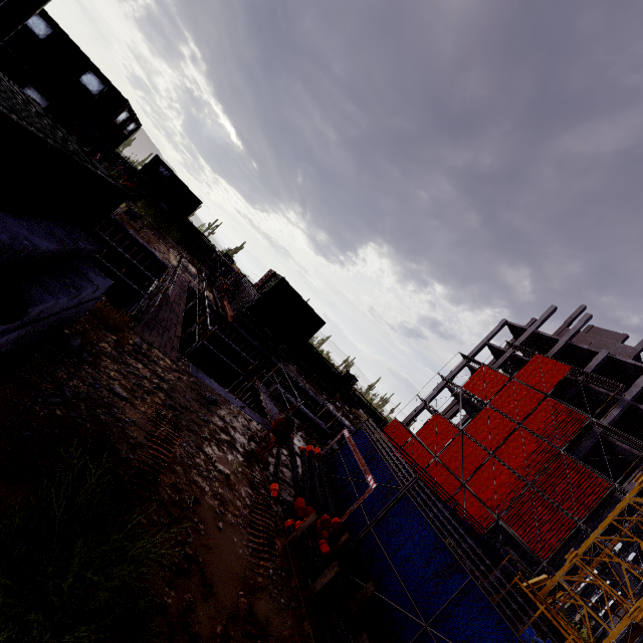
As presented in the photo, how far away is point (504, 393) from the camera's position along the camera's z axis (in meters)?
34.5

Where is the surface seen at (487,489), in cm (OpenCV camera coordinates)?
(1518, 1537, 2936)

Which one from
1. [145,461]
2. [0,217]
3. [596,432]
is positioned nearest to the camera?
[0,217]

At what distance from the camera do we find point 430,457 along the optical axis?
115 feet

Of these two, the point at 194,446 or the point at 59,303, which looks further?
the point at 194,446

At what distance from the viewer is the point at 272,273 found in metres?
30.6

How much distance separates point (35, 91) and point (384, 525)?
22.2 metres

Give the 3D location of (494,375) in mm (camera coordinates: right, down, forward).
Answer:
(19811, 6144, 36750)

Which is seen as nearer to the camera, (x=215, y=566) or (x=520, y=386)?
(x=215, y=566)

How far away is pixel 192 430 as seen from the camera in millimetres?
6969

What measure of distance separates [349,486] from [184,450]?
5049 millimetres

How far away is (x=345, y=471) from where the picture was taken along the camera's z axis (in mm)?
9883

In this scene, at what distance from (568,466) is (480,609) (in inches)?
1143

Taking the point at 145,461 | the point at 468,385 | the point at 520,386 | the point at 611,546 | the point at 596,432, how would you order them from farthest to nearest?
the point at 468,385, the point at 520,386, the point at 596,432, the point at 611,546, the point at 145,461

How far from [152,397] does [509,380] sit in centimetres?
3765

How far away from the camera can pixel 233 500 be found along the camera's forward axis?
6.15 meters

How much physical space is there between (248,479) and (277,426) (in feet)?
4.74

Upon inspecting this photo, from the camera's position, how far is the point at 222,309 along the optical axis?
21.9 metres

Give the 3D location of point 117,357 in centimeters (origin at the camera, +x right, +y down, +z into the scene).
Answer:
(-436, 76, 686)

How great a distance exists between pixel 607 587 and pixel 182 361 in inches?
828

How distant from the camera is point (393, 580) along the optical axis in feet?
20.6

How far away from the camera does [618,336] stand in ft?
135

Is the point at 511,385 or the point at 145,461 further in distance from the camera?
the point at 511,385
